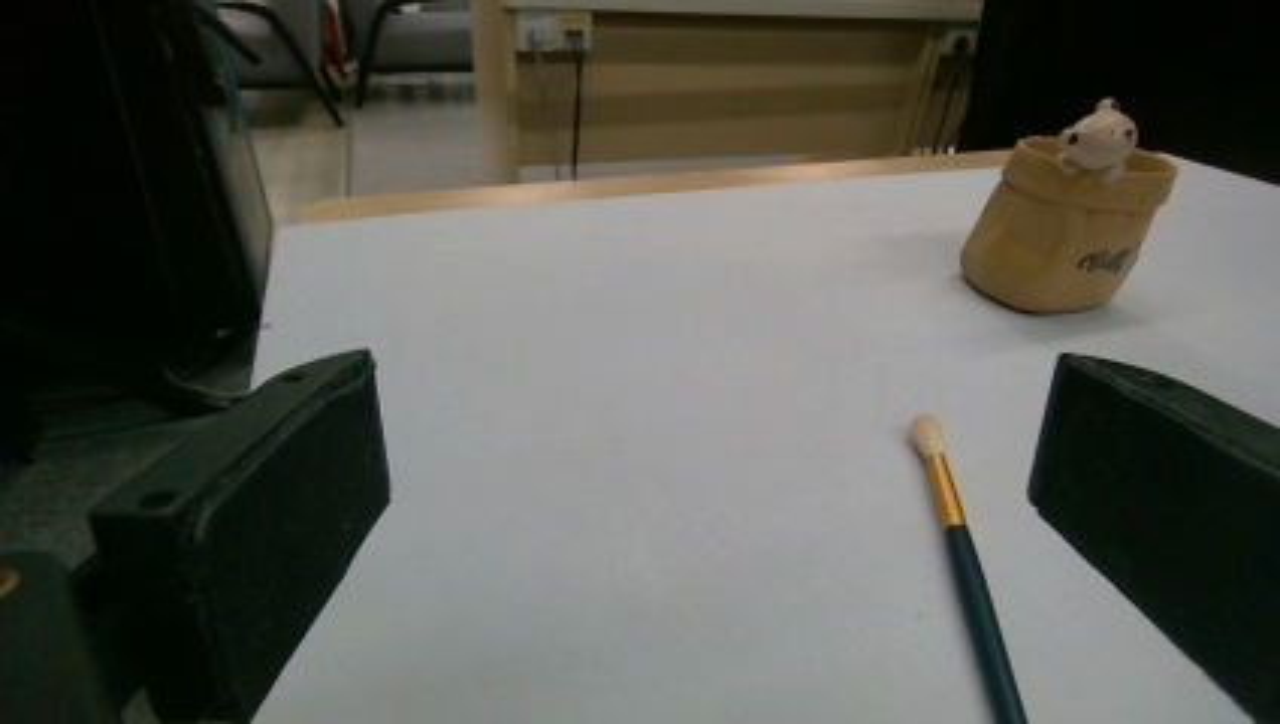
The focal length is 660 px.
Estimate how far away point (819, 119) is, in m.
1.863
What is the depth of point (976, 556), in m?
0.199
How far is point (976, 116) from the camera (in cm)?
159.2
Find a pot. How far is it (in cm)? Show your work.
Location: (1067, 227)
Edges: (1003, 174), (1141, 243)
Size in pixels = √((1141 − 1003)² + (243 − 174)²) = 154 px
Real size ≈ 7.6 cm
Distance = focal length × real size / size in pixels = 660 × 7.6 / 154 = 32.6 cm
